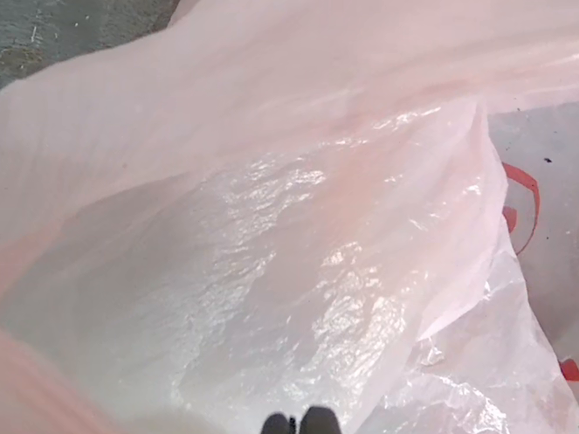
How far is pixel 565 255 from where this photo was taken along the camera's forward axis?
0.303 m

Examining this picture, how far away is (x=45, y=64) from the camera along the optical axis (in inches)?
8.47

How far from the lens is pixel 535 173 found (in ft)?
0.959

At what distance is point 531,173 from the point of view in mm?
291

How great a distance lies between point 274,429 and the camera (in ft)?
0.302
